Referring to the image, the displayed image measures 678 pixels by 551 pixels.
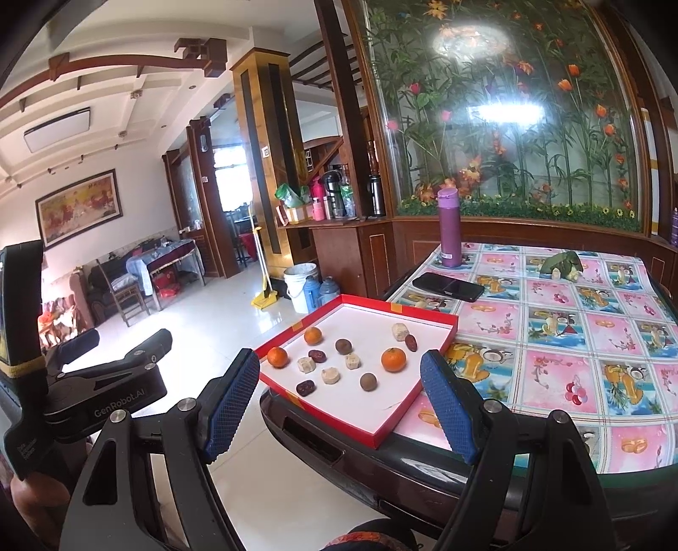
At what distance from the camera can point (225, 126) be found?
390.8cm

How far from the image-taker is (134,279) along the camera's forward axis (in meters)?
2.768

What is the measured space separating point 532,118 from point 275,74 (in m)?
2.234

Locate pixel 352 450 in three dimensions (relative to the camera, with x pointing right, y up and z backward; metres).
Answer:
(0.018, -0.194, -0.257)

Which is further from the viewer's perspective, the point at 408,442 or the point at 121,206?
the point at 121,206

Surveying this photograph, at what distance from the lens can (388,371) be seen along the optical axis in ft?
1.157

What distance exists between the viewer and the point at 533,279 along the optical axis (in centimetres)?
53.5

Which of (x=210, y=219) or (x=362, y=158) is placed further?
(x=210, y=219)

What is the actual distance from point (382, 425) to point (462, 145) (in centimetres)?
160.1

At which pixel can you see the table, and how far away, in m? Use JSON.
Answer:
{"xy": [551, 339], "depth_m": 0.333}

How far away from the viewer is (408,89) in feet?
4.278

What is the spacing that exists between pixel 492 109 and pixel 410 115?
0.550 m

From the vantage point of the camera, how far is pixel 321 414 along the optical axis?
27.8cm

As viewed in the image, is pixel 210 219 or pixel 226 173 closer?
pixel 210 219

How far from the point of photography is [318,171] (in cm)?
221.4

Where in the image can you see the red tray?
[440, 339]

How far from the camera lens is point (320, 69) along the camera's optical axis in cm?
310.7

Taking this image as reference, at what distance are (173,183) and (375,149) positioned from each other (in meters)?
4.277

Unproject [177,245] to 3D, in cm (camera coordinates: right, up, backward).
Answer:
(-235.3, 55.8, -329.9)
